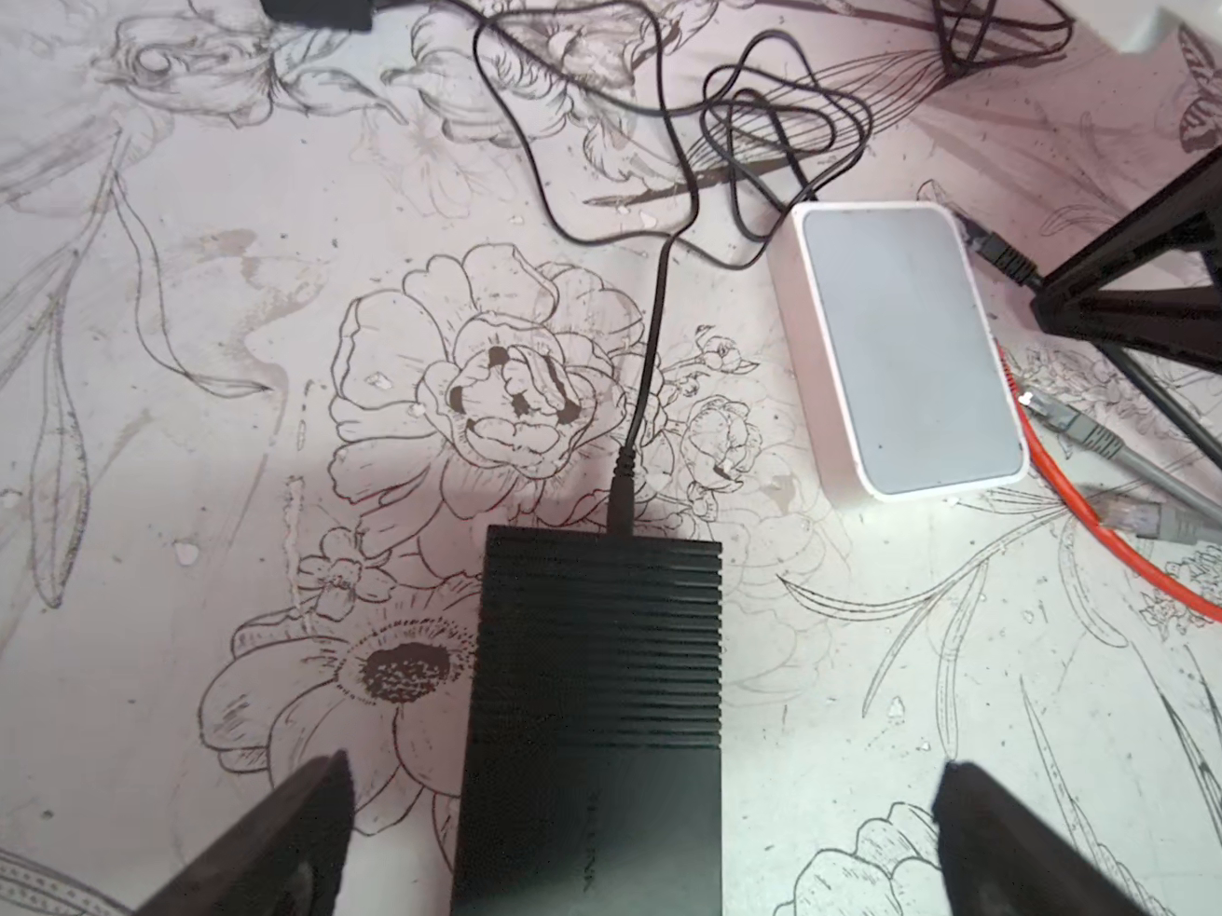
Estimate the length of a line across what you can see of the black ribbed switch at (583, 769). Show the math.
True size ≈ 6.4 cm
Edge pixels: (465, 769), (720, 769)
Size in pixels = 720 - 465 = 255 px
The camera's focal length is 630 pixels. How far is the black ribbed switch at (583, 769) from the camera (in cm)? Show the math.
Depth = focal length × true size / size in pixels = 630 × 6.4 / 255 = 15.8 cm
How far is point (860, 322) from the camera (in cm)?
21.7
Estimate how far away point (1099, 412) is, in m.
0.262
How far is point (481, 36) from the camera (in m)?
0.237
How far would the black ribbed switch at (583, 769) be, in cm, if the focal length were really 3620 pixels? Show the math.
Depth = focal length × true size / size in pixels = 3620 × 6.4 / 255 = 90.9 cm
